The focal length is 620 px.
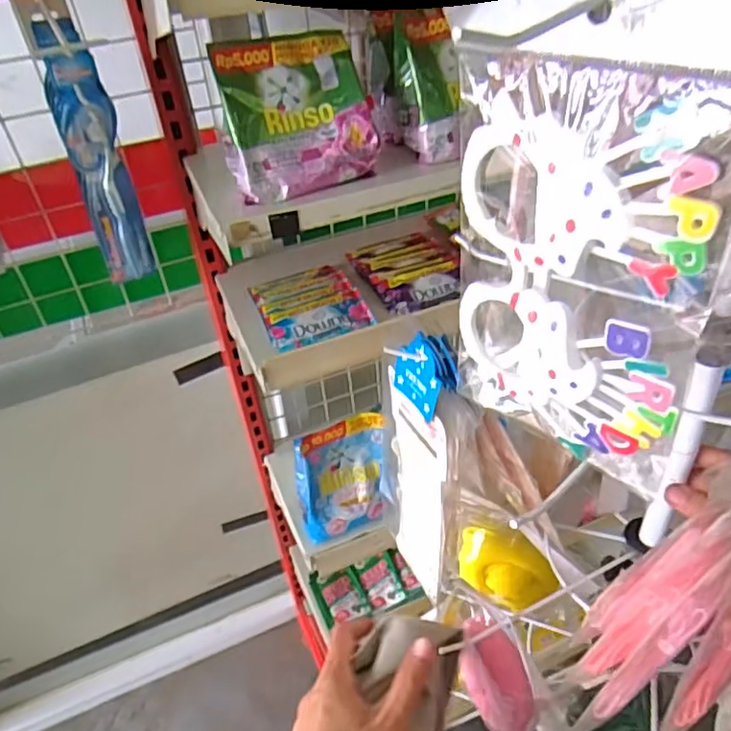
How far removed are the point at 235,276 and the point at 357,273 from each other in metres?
0.173

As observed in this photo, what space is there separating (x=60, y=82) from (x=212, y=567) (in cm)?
129.7

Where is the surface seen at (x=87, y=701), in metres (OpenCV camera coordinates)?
(-0.649, 0.786, 1.446)

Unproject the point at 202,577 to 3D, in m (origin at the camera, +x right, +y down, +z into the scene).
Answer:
(-0.420, 0.549, 1.597)

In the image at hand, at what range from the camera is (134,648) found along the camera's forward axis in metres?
1.518

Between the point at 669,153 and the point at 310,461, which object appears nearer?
the point at 669,153

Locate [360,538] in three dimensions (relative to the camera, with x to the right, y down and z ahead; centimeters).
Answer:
(-0.8, 25.1, 89.7)

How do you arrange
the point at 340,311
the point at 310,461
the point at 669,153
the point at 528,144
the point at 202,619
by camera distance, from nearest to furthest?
the point at 669,153 < the point at 528,144 < the point at 340,311 < the point at 310,461 < the point at 202,619

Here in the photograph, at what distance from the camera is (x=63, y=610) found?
1473 mm

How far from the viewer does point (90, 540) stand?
1.504 m

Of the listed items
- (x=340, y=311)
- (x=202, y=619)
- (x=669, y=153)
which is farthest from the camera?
(x=202, y=619)

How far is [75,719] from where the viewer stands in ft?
4.695

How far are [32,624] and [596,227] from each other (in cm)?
163.6

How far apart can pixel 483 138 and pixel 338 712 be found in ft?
1.182

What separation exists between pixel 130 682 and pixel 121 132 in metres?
1.310

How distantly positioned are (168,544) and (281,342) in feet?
3.540

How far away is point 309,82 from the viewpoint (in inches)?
22.93

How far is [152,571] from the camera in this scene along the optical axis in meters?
1.555

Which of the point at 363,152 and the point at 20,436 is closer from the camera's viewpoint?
the point at 363,152

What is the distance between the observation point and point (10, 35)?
67.7cm

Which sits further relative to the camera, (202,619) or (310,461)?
(202,619)

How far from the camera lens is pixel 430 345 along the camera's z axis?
1.263 ft

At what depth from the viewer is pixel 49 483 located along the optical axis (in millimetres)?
1452
